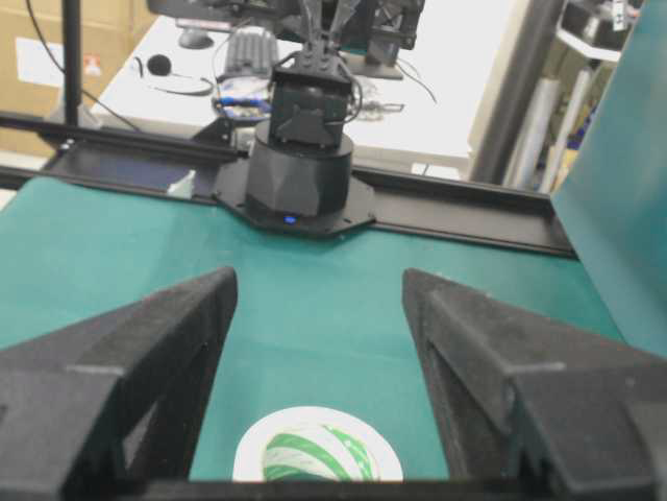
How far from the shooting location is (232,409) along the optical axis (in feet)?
1.80

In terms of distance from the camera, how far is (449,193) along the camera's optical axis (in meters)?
1.02

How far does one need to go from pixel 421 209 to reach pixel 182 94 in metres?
0.75

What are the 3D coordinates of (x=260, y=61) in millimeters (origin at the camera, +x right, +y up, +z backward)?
(-166, 477, -1622)

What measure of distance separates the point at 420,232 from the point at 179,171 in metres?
0.36

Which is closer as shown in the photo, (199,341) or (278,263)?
(199,341)

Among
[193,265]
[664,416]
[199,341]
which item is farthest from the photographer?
[193,265]

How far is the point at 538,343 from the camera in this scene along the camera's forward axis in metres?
0.10

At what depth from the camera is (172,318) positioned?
111mm

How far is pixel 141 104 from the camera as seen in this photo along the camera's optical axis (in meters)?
1.39

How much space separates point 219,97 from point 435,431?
3.483 feet

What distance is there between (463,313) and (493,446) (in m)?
0.02

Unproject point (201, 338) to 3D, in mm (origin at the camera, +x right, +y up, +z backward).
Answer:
(-23, -14, -125)

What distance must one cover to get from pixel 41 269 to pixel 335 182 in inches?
14.15

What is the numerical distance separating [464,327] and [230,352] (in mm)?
523

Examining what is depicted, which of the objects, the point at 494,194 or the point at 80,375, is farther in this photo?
the point at 494,194

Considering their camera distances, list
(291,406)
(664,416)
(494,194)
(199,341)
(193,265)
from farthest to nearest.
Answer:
(494,194), (193,265), (291,406), (199,341), (664,416)

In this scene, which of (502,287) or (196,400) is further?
(502,287)

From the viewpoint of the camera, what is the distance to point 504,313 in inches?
4.51

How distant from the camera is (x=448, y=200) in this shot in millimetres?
1005

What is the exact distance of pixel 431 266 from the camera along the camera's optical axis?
2.665 ft

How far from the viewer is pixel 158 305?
0.12 meters

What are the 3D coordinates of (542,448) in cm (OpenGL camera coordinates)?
(2.5, -2.2, -8.1)
